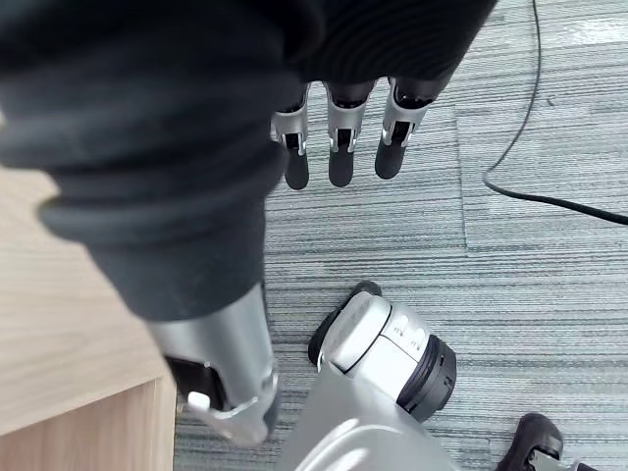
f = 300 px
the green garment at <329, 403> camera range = Not visible.
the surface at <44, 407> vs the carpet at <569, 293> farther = The carpet at <569, 293>.
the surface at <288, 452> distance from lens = 17 cm.
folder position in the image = No folder visible.
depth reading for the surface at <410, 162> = 61 cm.
